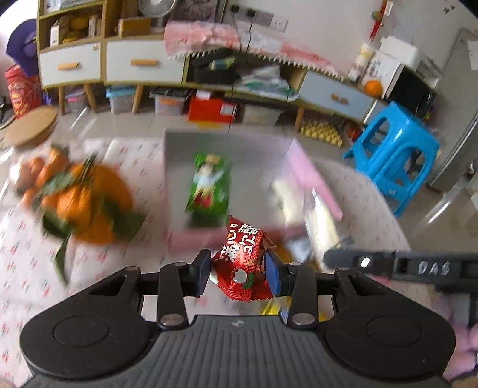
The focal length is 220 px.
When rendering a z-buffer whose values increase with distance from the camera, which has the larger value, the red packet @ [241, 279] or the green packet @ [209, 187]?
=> The green packet
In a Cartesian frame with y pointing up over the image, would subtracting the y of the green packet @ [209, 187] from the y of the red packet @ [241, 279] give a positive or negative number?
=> Negative
